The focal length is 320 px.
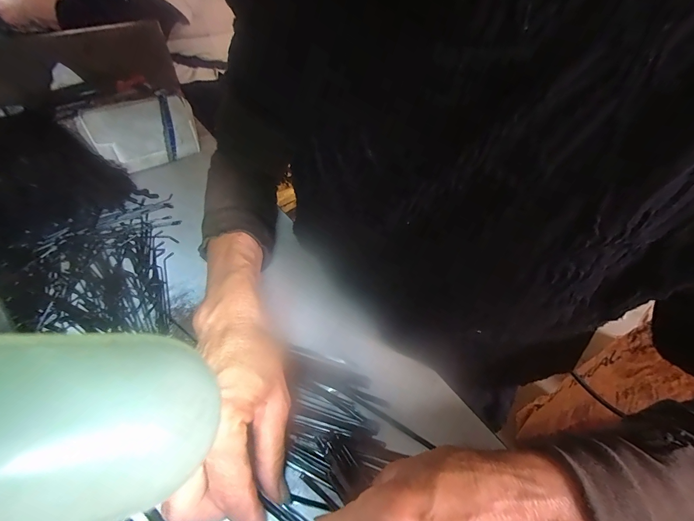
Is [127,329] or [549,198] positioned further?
[127,329]

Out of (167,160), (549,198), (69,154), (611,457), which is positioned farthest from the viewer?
(167,160)

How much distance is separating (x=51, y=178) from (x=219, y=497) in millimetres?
358

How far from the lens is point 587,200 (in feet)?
0.43

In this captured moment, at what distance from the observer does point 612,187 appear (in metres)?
0.13

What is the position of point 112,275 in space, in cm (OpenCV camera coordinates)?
(-22.5, 1.5, 30.3)

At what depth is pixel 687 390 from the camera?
0.47 meters

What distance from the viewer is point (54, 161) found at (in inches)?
13.35

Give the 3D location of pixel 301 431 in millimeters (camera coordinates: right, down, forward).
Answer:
(-33, 121, 225)

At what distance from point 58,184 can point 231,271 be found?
0.25 m

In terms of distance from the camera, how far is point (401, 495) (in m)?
0.15

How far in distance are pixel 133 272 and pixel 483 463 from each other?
32.8 cm

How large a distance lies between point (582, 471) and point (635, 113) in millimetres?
170

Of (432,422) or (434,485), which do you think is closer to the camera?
(434,485)

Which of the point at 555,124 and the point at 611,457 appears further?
the point at 611,457

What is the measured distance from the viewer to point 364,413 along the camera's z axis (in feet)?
0.78

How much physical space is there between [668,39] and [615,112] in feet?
0.07

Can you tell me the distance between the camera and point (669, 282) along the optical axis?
0.14m

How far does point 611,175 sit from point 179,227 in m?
0.37

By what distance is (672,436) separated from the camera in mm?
179

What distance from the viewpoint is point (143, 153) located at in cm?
40.6

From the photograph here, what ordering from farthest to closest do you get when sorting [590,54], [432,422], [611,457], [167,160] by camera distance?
[167,160] → [432,422] → [611,457] → [590,54]

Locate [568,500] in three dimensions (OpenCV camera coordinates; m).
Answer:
(0.111, 0.121, 0.162)
